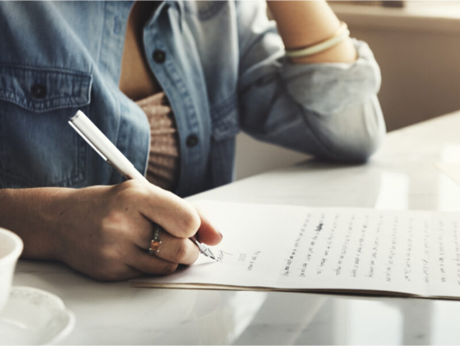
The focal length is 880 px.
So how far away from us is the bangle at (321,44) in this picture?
90.6 cm
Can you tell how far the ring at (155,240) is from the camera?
56.8 cm
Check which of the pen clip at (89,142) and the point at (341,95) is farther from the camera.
the point at (341,95)
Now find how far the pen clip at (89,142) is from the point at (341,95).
39.8 cm
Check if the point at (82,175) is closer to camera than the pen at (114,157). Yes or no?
no
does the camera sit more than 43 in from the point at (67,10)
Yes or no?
no
